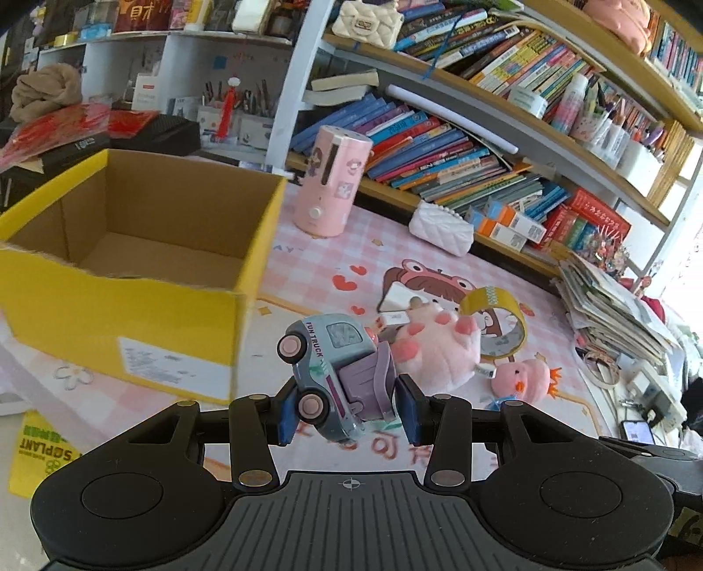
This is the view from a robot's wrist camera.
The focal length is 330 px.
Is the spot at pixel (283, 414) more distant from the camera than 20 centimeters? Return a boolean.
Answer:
false
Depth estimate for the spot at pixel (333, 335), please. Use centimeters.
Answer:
13.6
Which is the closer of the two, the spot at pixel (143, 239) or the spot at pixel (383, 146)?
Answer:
spot at pixel (143, 239)
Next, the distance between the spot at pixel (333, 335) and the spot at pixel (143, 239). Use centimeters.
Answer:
35.9
